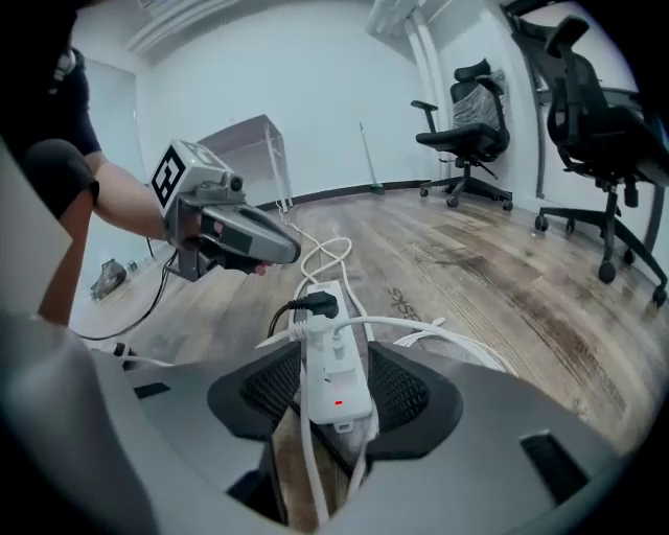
> Tell me the distance from the viewpoint to pixel (240, 140). Answer in a sentence.
That's 1.086 m.
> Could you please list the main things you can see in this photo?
I can see a power strip with plugs and cables, office chairs, a desk, a broom-like tool by the wall, a person's arm and hand-held grippers.
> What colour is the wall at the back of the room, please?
White.
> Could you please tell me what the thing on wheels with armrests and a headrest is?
An office chair.
> What's the range from the camera to pixel (388, 163)? Answer in a sentence.
Pixel (388, 163) sits about 1.548 m away.
